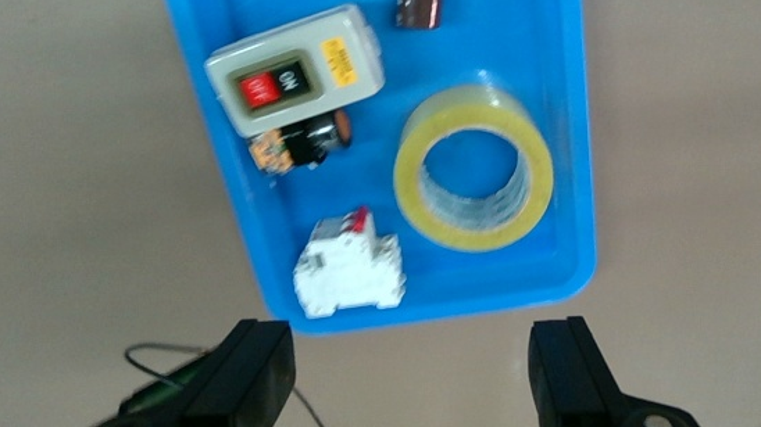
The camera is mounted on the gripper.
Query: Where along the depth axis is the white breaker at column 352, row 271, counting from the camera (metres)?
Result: Around 0.408 m
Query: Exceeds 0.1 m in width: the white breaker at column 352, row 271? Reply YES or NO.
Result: NO
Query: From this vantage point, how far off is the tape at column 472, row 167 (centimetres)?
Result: Around 41.8 cm
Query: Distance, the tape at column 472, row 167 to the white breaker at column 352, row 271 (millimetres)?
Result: Around 121 mm
